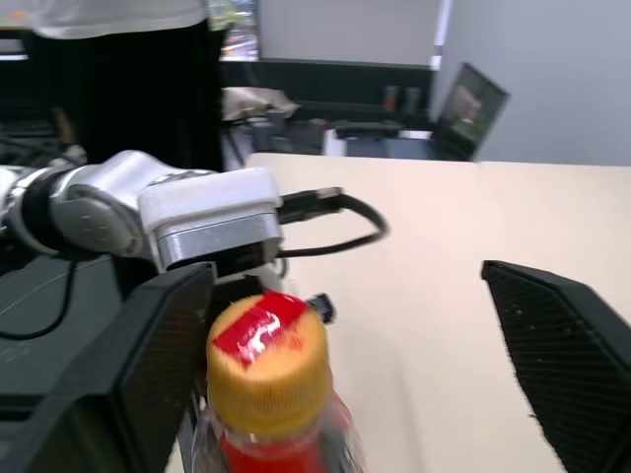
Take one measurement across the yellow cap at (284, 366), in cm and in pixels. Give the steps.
Physical span: about 2.7 cm
Edges: (208, 366), (328, 366)
Span in the image = 328 - 208 = 120 px
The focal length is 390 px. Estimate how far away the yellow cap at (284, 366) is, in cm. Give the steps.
Distance from the camera = focal length * physical span / span in the image = 390 * 2.7 / 120 = 8.8 cm
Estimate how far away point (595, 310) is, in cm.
6.9
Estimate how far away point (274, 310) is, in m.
0.094
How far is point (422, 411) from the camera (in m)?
0.275
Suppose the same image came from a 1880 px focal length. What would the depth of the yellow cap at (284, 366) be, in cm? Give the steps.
Distance from the camera = focal length * physical span / span in the image = 1880 * 2.7 / 120 = 42.3 cm
